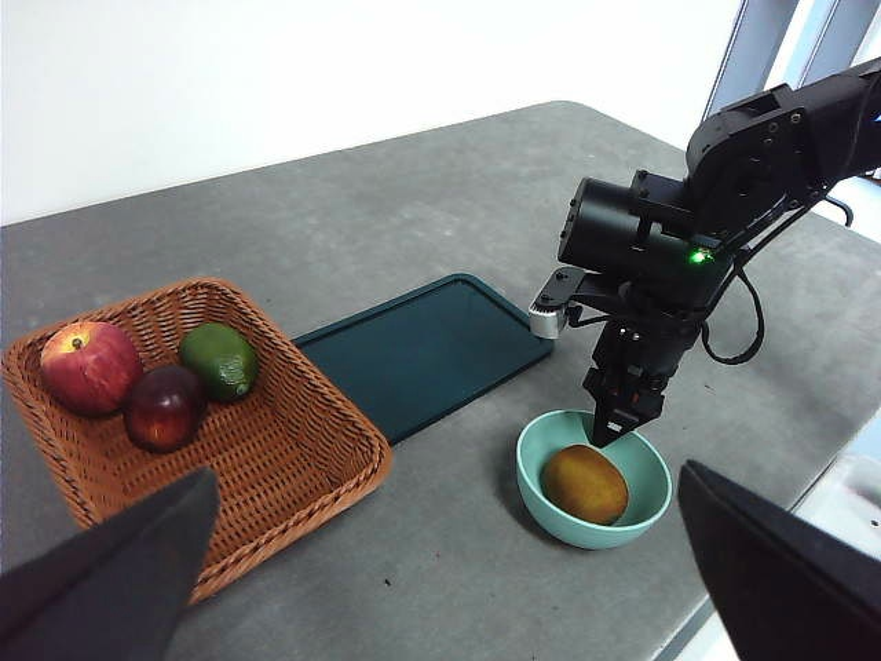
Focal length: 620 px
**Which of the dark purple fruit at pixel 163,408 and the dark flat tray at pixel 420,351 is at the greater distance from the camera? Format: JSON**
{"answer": "dark flat tray"}

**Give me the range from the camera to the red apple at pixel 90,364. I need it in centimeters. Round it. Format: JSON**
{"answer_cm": 49}

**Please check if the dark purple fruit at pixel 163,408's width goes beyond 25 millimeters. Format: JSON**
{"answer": true}

